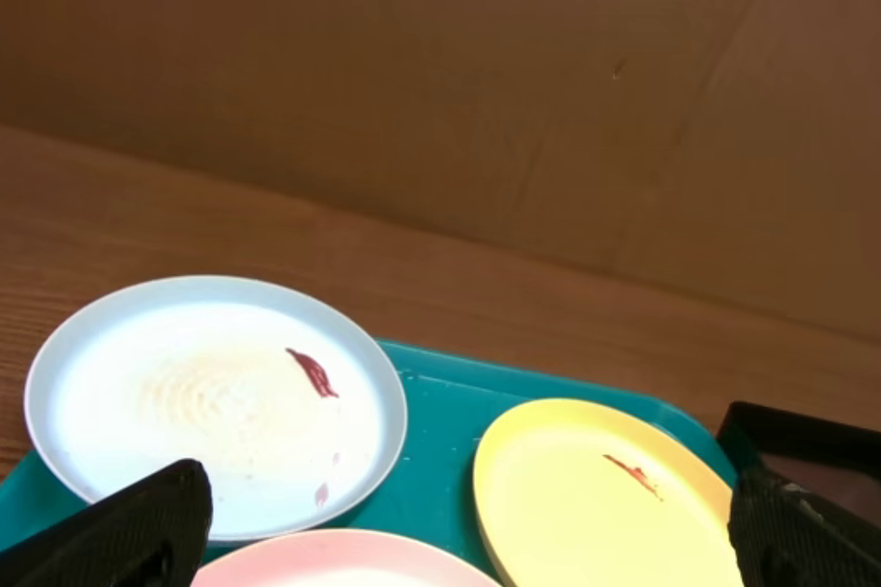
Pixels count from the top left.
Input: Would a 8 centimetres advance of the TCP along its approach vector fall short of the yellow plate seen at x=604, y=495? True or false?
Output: true
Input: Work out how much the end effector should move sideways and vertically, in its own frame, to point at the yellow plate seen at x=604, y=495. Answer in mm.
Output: Shift 83 millimetres to the right and 187 millimetres down.
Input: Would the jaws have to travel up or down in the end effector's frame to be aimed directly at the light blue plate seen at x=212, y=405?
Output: You'd move down.
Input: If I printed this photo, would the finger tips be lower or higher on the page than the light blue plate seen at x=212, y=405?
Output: In the photo, the finger tips appear lower than the light blue plate seen at x=212, y=405.
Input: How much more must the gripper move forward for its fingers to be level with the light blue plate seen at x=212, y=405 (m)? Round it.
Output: The light blue plate seen at x=212, y=405: 0.17 metres.
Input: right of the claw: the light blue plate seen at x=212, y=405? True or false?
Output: false
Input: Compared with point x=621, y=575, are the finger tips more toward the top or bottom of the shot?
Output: The finger tips are nearer the top of the shot than point x=621, y=575.
